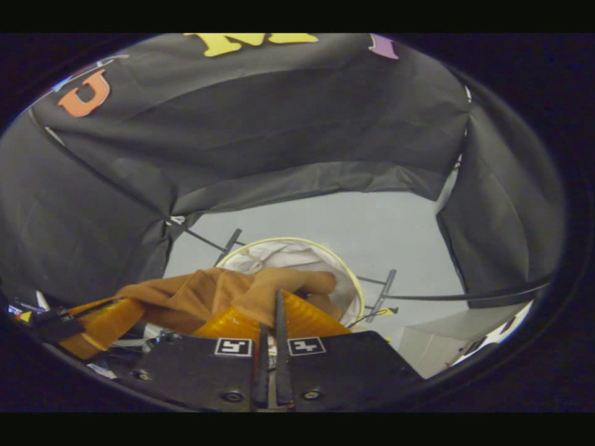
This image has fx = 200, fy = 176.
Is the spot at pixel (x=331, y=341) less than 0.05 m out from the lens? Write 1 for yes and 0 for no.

0

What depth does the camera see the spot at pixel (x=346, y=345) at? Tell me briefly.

Somewhere near 0.072 m.

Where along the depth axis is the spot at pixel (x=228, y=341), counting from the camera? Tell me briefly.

0.071 m, roughly.

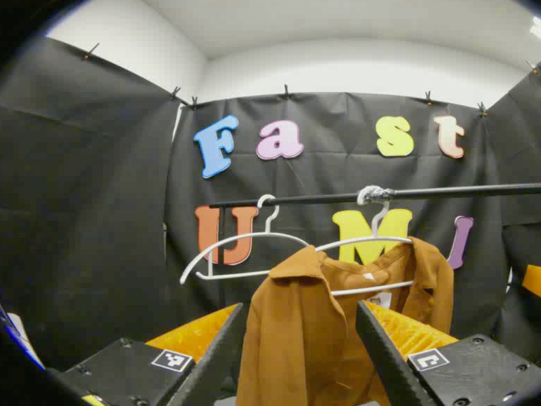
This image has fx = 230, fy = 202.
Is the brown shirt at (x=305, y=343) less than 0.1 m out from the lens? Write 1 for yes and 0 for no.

0

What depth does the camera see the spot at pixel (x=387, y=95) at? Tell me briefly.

Somewhere near 0.769 m.

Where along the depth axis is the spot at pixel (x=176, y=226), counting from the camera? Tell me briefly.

0.915 m, roughly.

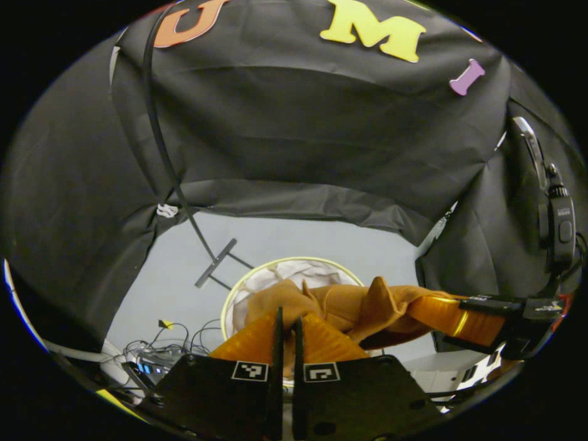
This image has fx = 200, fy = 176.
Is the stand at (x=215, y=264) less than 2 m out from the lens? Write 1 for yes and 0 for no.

1

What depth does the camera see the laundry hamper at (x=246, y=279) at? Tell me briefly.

Somewhere near 0.436 m.

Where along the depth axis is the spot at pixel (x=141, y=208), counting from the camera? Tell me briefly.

0.703 m, roughly.

